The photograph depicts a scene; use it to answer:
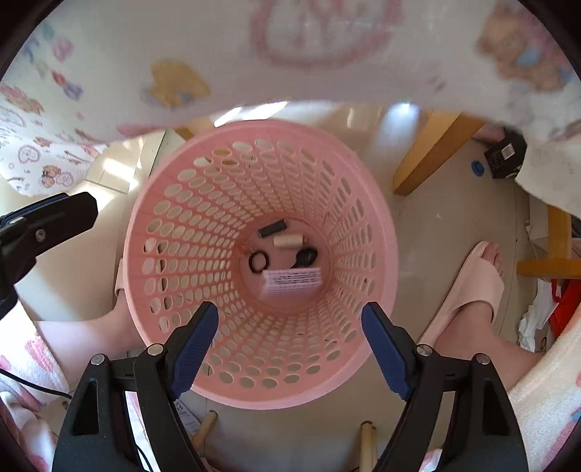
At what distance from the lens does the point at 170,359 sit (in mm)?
66

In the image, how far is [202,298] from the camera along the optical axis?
272 millimetres

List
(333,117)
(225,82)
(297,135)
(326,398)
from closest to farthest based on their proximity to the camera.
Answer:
(225,82)
(297,135)
(326,398)
(333,117)

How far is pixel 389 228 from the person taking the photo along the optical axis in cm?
14.1

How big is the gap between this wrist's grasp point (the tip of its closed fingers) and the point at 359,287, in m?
0.09

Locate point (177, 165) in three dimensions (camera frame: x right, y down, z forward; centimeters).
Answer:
(-10.7, -7.5, 18.2)

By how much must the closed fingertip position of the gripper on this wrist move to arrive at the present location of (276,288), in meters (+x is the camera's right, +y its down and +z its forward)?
(-0.023, 0.032, 0.219)

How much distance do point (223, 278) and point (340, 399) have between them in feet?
1.00

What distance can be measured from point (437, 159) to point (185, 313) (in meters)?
0.34

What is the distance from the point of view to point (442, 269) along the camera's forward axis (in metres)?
0.32

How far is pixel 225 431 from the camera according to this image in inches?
14.16

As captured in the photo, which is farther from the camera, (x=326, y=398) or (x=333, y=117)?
(x=333, y=117)

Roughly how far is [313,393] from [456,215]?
0.38m

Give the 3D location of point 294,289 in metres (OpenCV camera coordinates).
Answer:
(0.007, 0.071, 0.352)

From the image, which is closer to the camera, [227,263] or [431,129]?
[431,129]

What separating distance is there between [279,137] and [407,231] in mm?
271

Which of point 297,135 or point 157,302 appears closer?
point 297,135

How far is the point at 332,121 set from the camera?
374 millimetres

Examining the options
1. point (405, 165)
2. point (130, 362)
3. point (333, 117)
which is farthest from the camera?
point (333, 117)

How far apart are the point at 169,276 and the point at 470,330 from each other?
1.429 feet

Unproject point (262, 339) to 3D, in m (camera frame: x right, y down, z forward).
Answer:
(-0.036, 0.123, 0.271)

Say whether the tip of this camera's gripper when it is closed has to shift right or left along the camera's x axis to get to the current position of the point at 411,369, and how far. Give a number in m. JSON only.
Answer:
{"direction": "right", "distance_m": 0.041}

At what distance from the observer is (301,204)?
309 mm

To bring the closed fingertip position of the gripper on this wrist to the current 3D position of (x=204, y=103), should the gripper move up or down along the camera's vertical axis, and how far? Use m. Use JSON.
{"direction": "up", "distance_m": 0.070}

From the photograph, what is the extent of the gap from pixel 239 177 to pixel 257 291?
0.20 m

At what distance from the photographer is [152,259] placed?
20.6cm

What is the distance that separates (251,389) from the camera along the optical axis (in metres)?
0.16
